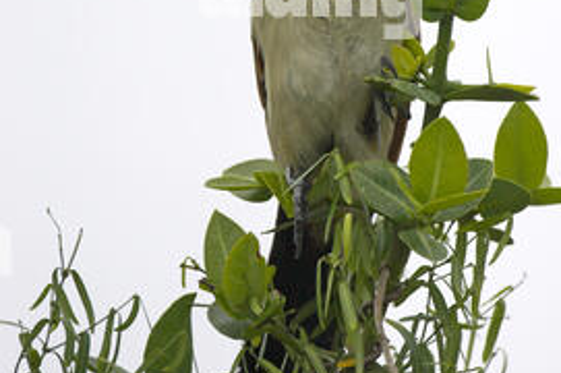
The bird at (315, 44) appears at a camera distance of 848 mm.
